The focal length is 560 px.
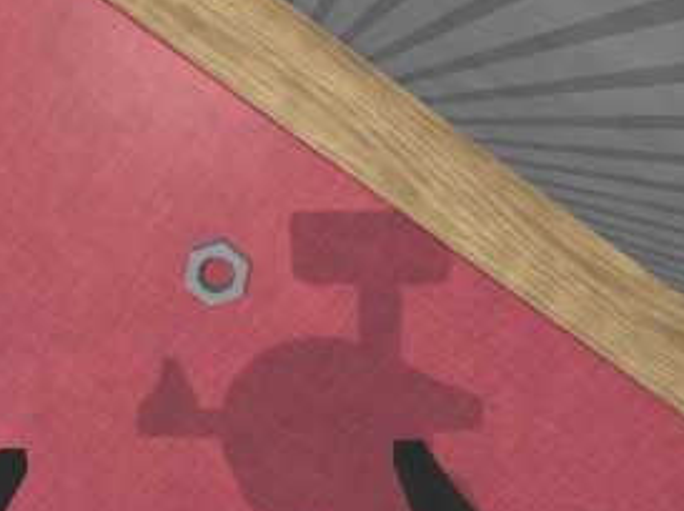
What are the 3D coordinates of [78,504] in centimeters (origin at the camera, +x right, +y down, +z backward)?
(-13.4, 12.3, -26.8)

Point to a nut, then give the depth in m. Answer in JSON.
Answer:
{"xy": [209, 286], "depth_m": 0.245}

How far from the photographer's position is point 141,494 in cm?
27.3

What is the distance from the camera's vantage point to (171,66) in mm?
226

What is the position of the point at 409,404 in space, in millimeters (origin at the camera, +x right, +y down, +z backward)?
(27, 69, -284)

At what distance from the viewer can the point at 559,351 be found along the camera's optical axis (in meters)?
0.290

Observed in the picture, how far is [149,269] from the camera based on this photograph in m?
0.246

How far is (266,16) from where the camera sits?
0.788m

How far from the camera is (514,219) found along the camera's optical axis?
931 millimetres

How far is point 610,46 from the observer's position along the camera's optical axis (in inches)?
14.95

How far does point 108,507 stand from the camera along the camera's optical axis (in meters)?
0.271
